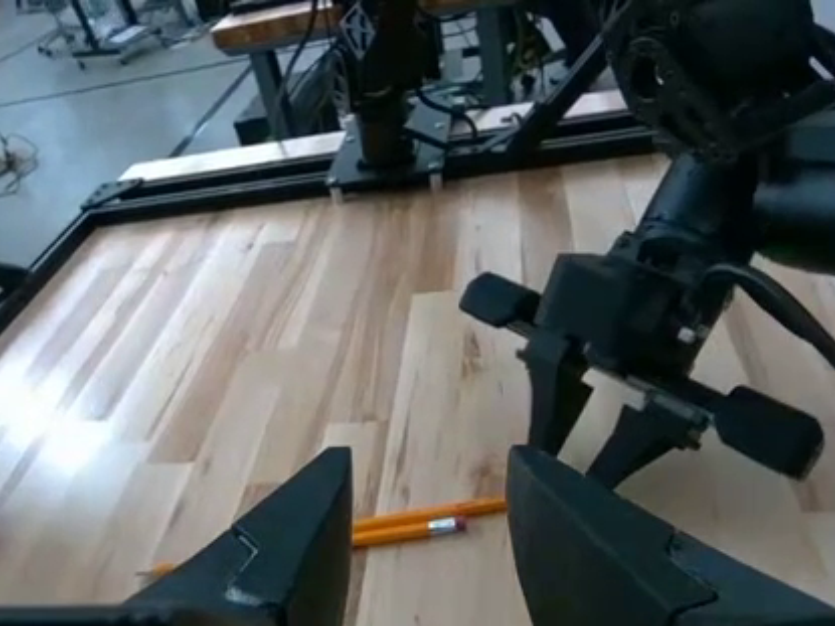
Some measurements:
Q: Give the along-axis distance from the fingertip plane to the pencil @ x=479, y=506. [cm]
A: 21.8
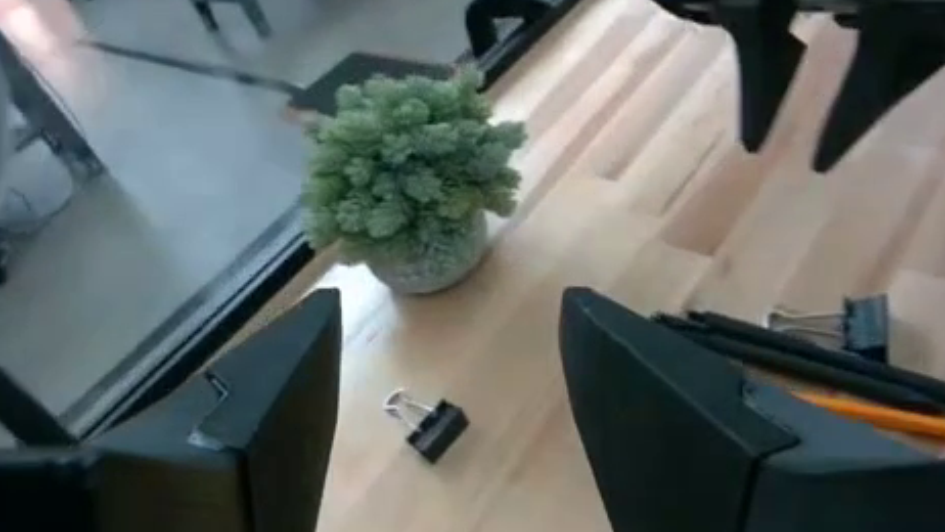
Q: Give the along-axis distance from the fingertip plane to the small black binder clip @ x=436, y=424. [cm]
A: 21.0
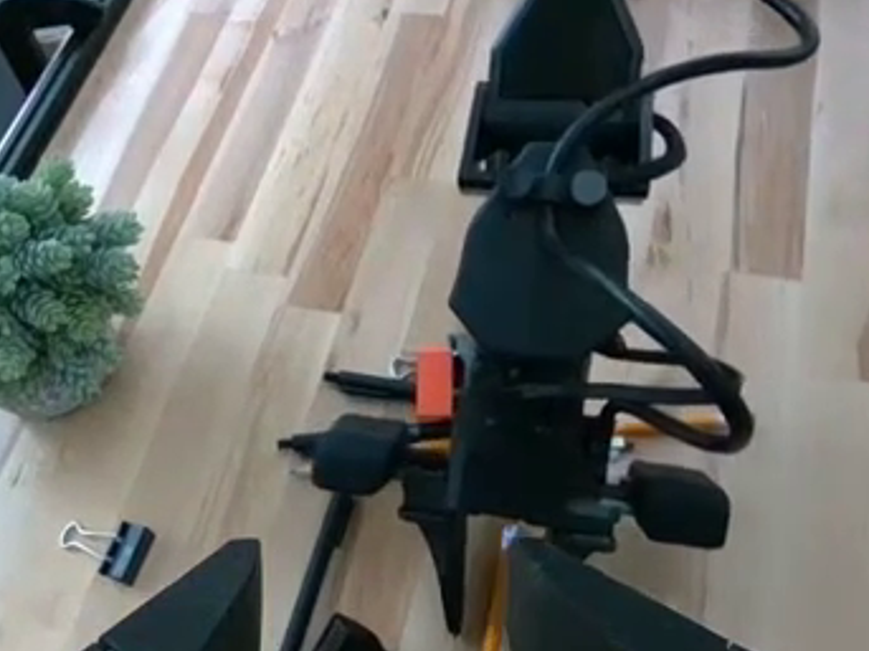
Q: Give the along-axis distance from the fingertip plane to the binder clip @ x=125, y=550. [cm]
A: 31.5
